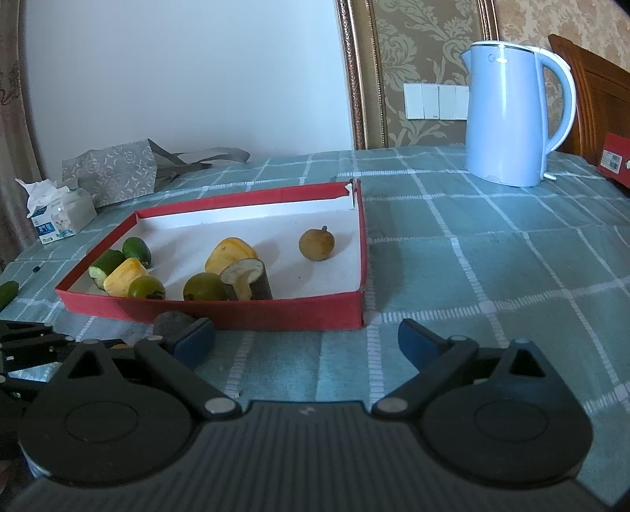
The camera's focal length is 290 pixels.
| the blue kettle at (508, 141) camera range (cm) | 35 |
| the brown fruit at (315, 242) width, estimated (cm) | 3 |
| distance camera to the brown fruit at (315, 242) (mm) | 257 |
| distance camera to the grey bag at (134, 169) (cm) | 53 |
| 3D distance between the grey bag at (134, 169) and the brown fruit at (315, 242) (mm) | 492 |
